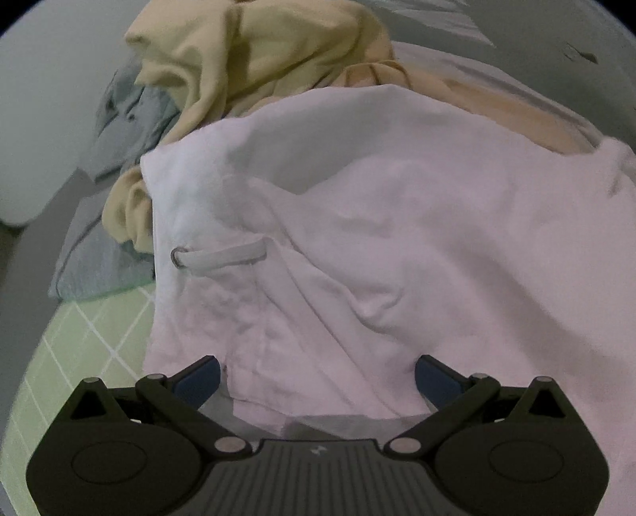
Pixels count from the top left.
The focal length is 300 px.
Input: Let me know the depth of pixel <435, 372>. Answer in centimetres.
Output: 10.5 centimetres.
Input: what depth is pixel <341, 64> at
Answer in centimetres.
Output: 20.3 centimetres.
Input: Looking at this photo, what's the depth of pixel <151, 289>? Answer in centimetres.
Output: 16.8 centimetres.
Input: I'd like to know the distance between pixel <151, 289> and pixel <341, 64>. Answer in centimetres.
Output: 23.1 centimetres.
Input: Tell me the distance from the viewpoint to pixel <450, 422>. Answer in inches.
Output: 2.5 inches.
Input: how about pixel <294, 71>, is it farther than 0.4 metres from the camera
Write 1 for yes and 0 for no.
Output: 0
